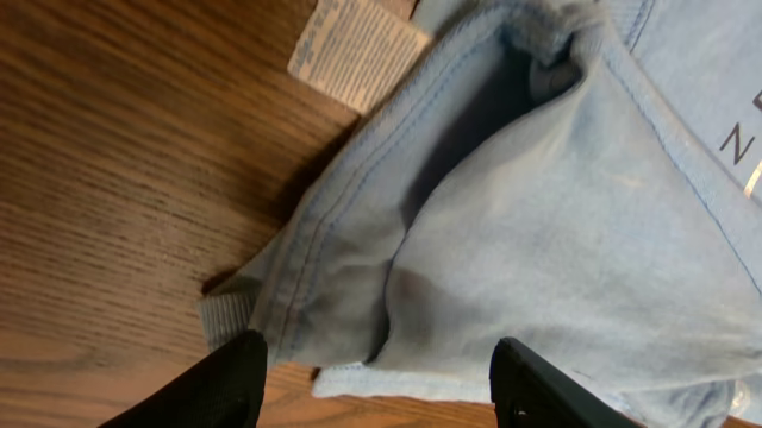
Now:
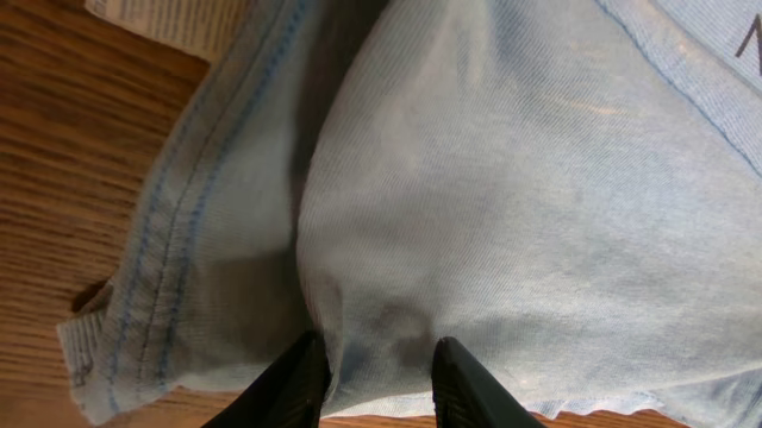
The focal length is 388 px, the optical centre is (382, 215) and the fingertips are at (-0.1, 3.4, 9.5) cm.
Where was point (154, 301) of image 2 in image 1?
[295, 289]
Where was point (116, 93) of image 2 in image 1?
[287, 129]
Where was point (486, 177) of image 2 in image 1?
[541, 219]
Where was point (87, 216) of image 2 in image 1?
[234, 218]
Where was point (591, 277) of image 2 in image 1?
[600, 301]
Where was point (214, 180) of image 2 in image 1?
[352, 202]
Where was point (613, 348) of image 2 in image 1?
[610, 359]
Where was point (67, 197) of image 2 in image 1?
[224, 202]
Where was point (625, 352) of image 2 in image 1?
[618, 362]
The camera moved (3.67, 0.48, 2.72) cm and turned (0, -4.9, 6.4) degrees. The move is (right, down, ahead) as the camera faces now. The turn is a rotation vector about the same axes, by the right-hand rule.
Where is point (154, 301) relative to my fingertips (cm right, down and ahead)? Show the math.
In image 1: (295, 289)
Lens distortion: small
Corrected for the turn = (295, 289) rotated by (0, 4.9, -6.4) degrees = (338, 295)
Disparity in x = 338 − 154 = 184 px
Pixels from centre = 338 − 382 = -44 px
Depth = (focal length × move right − pixels from centre × move ahead) ÷ disparity = (388 × 3.67 − (-44) × 2.72) ÷ 184 = (1423.96 − (-119.68)) ÷ 184 = 1543.64 ÷ 184 = 8.4 cm
Right of the camera = (x − centre x) × depth ÷ focal length = (154 − 382) × 8.4 ÷ 388 = -4.9 cm
Down from the camera = (y − centre y) × depth ÷ focal length = (301 − 215) × 8.4 ÷ 388 = 1.9 cm
Offset = (right, down, depth) − fingertips = (-4.9, 1.9, 8.4) − (-0.1, 3.4, 9.5) = (-4.8, -1.5, -1.1) cm
Would closing now pinch that exact spot? maybe
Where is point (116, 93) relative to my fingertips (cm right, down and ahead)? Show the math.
In image 1: (287, 129)
Lens distortion: small
Corrected for the turn = (287, 129) rotated by (0, 4.9, -6.4) degrees = (313, 140)
Disparity in x = 313 − 116 = 197 px
Pixels from centre = 313 − 382 = -69 px
Depth = (focal length × move right − pixels from centre × move ahead) ÷ disparity = (388 × 3.67 − (-69) × 2.72) ÷ 197 = (1423.96 − (-187.68)) ÷ 197 = 1611.64 ÷ 197 = 8.2 cm
Right of the camera = (x − centre x) × depth ÷ focal length = (116 − 382) × 8.2 ÷ 388 = -5.6 cm
Down from the camera = (y − centre y) × depth ÷ focal length = (93 − 215) × 8.2 ÷ 388 = -2.6 cm
Offset = (right, down, depth) − fingertips = (-5.6, -2.6, 8.2) − (-0.1, 3.4, 9.5) = (-5.5, -6.0, -1.3) cm
Would closing now pinch that exact spot? no
